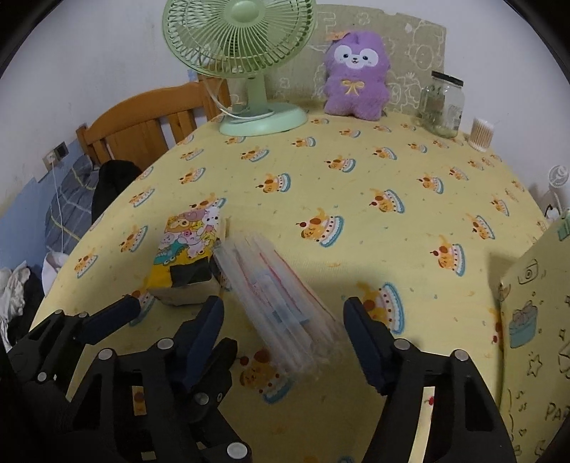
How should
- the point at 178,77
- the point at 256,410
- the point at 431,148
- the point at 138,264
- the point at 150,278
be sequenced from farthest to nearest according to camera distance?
the point at 178,77
the point at 431,148
the point at 138,264
the point at 150,278
the point at 256,410

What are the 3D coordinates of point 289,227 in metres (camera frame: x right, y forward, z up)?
(0.005, 0.182, 0.014)

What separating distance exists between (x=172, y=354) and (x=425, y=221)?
0.701 feet

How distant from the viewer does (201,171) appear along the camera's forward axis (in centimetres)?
26.3

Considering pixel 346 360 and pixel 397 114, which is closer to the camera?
pixel 346 360

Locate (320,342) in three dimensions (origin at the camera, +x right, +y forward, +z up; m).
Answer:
(0.019, 0.105, -0.051)

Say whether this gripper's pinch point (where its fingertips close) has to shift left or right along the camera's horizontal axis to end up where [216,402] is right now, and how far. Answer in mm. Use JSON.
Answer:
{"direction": "left", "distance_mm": 30}

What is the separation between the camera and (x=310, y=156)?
0.862 ft

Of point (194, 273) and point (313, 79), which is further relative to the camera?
point (313, 79)

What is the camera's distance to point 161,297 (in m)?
0.130

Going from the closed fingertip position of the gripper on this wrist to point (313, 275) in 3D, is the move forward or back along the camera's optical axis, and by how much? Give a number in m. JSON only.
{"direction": "forward", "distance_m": 0.021}

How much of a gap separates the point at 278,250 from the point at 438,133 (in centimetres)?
42.7

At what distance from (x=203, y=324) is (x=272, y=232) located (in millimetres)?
105

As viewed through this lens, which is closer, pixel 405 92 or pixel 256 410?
pixel 256 410

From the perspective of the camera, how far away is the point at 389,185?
0.698 ft

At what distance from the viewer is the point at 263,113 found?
0.352 m

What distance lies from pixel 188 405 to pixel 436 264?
18.4cm

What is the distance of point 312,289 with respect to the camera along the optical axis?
0.465 feet

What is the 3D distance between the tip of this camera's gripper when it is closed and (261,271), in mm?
25

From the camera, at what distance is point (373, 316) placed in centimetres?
12.5

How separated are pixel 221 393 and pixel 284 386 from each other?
0.124ft

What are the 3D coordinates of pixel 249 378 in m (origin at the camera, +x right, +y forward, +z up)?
(-0.019, 0.107, -0.076)

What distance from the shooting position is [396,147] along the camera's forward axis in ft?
0.910

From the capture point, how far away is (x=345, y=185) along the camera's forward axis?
216 millimetres

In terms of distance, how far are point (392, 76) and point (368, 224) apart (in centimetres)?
45.0

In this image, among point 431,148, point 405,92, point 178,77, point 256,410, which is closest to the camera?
point 256,410

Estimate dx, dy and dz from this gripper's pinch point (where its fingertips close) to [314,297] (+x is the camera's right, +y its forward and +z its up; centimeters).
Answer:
(1.7, -0.5, 0.5)
